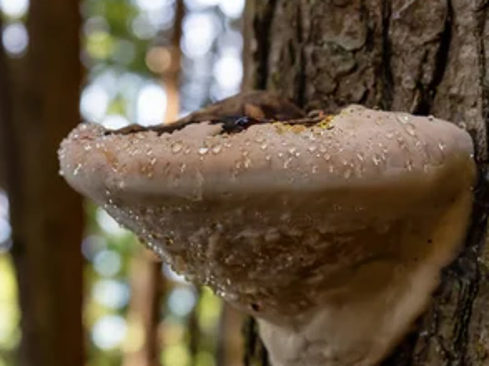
Give me the range from the camera to the shelf mushroom cap @ (x=296, y=225).
A: 0.221 meters
B: 0.336 meters
Answer: B
is point (x=414, y=177) closer than 0.23 meters to the camera
A: No
B: Yes
Answer: A
What's the 3D distance the shelf mushroom cap @ (x=296, y=225) to point (x=240, y=155)?
A: 0.031 meters
B: 0.007 meters
C: 0.019 meters
D: 0.011 meters
Answer: A
Now find how far point (x=243, y=185) is from point (x=328, y=273).
A: 0.024 meters
B: 0.048 meters
Answer: B
What's the distance from my viewpoint to point (x=243, y=185)?
A: 0.153 meters
B: 0.033 meters
C: 0.071 meters
D: 0.328 meters
Answer: D
